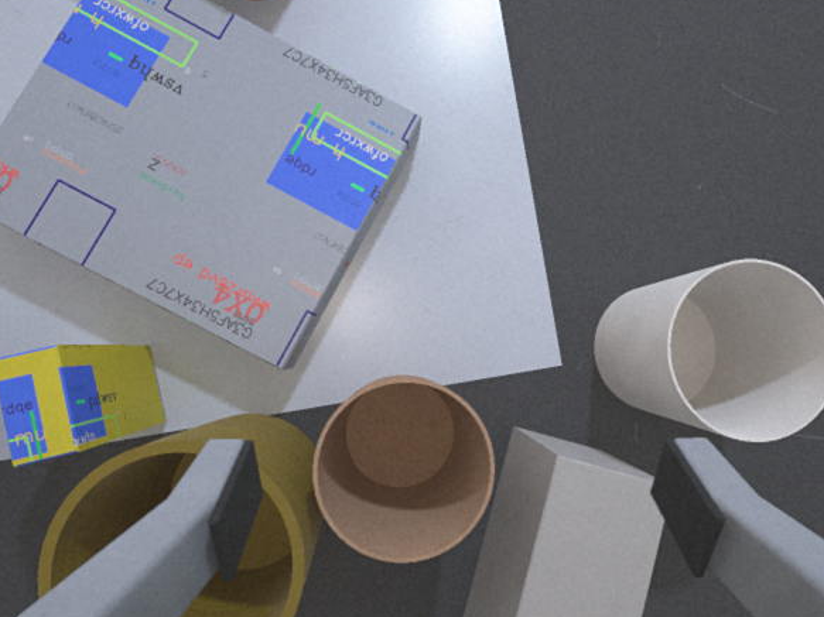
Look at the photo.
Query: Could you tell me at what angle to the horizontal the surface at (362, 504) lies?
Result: Approximately 87 deg
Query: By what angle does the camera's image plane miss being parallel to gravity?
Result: Approximately 85 deg
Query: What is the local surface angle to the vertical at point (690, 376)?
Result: Approximately 90 deg
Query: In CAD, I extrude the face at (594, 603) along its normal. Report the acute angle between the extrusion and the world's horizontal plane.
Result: Approximately 90 deg
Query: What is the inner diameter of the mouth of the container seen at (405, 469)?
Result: Approximately 6.5 centimetres
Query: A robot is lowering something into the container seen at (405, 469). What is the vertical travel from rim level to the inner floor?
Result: Approximately 7.9 centimetres
